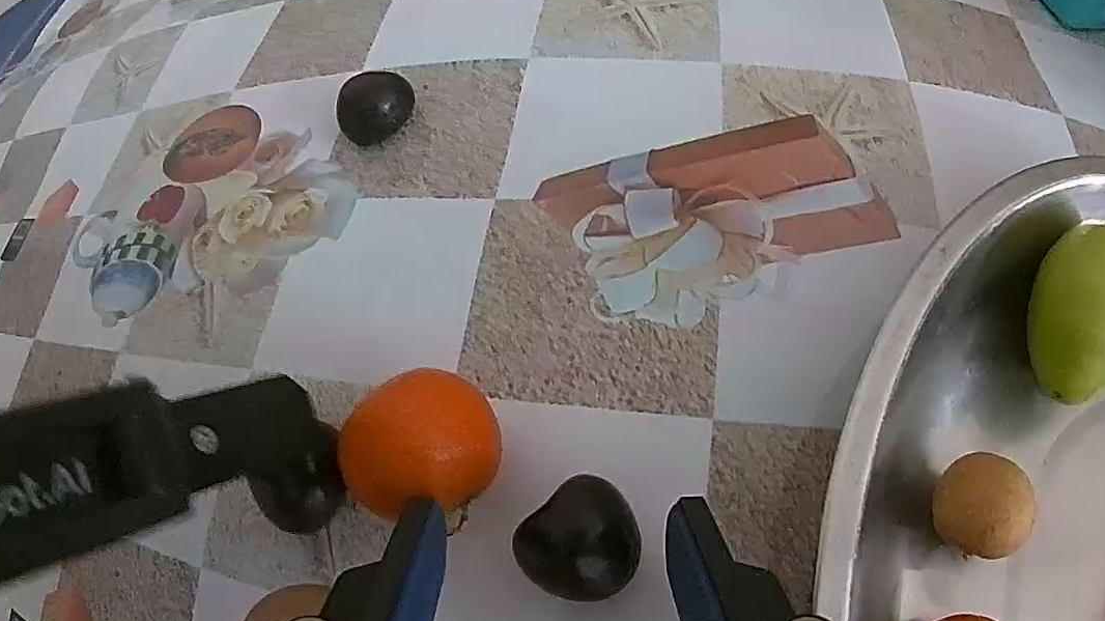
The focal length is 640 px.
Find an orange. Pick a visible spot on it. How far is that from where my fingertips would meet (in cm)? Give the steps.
Where the fingertips would meet: at (554, 526), depth ~ 12.9 cm
Orange: at (423, 435), depth ~ 12.6 cm
Forward = object depth - fingertip depth = 12.6 - 12.9 = -0.3 cm
Right of the fingertips ~ -2.6 cm
Down from the fingertips ~ -1.9 cm
Straight-line distance = sqrt(forward**2 + right**2 + down**2) = sqrt((-0.3)**2 + (-2.6)**2 + (-1.9)**2) = 3.2 cm
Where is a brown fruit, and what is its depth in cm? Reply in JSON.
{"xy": [981, 497], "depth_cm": 11.0}
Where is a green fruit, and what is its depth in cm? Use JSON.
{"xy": [1097, 323], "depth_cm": 10.8}
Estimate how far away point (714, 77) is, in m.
0.190
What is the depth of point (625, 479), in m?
0.146
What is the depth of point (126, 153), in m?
0.238
